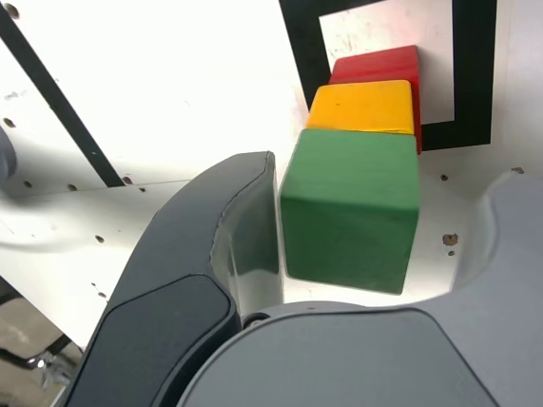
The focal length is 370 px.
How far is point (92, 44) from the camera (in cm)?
23.0
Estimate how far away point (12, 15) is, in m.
0.23
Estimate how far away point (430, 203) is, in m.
0.24
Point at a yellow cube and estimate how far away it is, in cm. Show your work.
Position in the image: (376, 106)
Edges: (313, 101), (412, 107)
Span in pixels = √((412 - 313)² + (107 - 101)²) = 99 px
Actual span ≈ 3.9 cm
Depth = focal length × actual span / span in pixels = 370 × 3.9 / 99 = 14.6 cm
